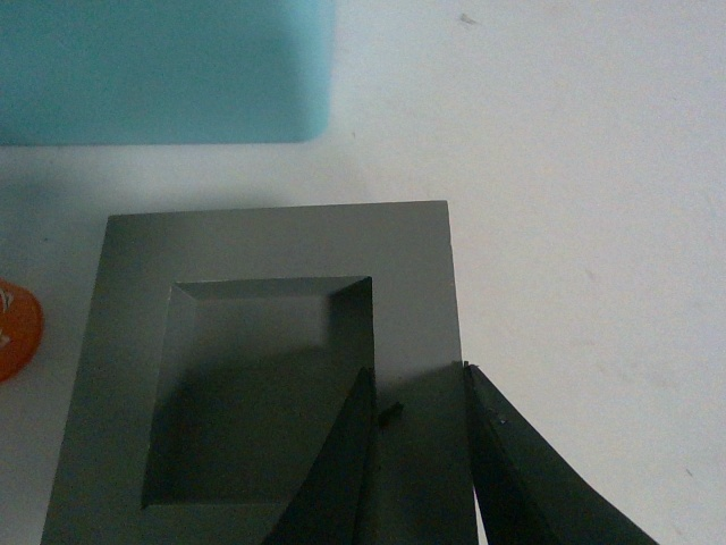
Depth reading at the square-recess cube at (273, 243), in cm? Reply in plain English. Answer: Relative to the camera, the square-recess cube at (273, 243) sits at a depth of 10.7 centimetres.
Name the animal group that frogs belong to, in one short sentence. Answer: Frogs are amphibians.
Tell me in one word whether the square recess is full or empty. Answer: empty
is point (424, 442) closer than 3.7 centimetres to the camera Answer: no
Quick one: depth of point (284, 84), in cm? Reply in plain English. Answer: The camera sees point (284, 84) at a depth of 17.3 centimetres.
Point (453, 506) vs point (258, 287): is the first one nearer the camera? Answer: yes
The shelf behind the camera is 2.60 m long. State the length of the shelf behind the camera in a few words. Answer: 2.60 m
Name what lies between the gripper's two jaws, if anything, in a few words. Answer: the right rim of the grey block
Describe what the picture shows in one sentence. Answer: Two dark gripper jaws straddle the right rim of a grey block with a square recess on a white surface, with a teal object above it and part of a round orange object at the left edge.
